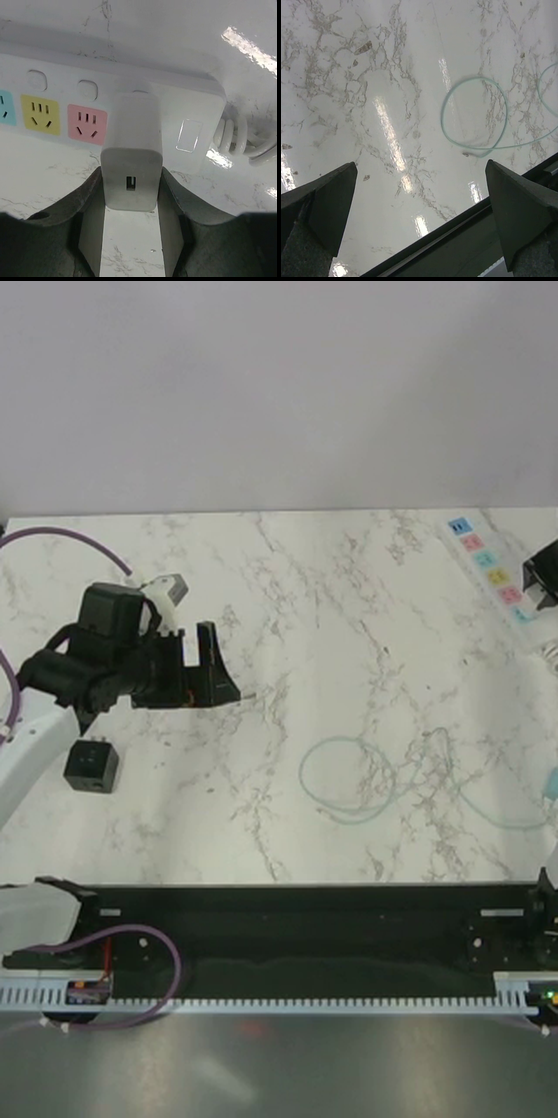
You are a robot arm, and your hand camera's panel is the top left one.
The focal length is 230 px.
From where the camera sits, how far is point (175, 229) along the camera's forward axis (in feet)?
0.26

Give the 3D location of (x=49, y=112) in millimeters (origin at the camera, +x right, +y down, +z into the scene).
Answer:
(-75, -22, 189)

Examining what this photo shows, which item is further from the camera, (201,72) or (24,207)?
(24,207)

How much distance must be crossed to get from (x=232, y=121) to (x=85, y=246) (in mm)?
162

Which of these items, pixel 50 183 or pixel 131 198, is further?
pixel 50 183

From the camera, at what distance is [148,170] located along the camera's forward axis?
0.12 meters

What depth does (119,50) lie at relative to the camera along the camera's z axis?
18.4 cm

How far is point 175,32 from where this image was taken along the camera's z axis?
0.17 meters

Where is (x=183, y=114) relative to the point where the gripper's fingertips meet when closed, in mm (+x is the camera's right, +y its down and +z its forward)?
(38, -39, 21)

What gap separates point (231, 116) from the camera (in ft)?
0.64

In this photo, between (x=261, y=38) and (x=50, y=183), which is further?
(x=50, y=183)

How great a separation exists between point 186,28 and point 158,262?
0.31m

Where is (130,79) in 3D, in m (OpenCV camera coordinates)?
(-0.006, -0.043, 0.163)

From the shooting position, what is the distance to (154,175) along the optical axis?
119 mm

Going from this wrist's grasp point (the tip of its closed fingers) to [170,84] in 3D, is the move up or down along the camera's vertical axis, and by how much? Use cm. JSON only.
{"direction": "up", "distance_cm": 6.0}

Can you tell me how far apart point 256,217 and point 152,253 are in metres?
0.33

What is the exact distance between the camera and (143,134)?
0.12 metres

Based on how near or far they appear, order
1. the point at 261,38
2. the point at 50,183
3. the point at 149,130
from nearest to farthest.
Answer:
the point at 149,130 → the point at 261,38 → the point at 50,183

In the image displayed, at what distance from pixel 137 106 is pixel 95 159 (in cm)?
12.6

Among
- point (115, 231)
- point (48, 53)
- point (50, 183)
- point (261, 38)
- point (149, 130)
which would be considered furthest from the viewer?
point (115, 231)

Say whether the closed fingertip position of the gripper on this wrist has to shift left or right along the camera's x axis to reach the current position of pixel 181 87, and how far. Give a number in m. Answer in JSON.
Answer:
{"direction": "right", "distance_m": 0.035}

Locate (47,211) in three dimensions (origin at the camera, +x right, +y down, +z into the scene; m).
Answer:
(-0.032, 0.025, 0.078)

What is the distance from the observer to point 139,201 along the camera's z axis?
0.13m

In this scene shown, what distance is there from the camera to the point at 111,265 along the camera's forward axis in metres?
0.36

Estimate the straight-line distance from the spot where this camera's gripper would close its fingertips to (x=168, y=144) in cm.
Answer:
5.0

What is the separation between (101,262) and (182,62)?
1.081 ft

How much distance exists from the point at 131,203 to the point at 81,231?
0.06 metres
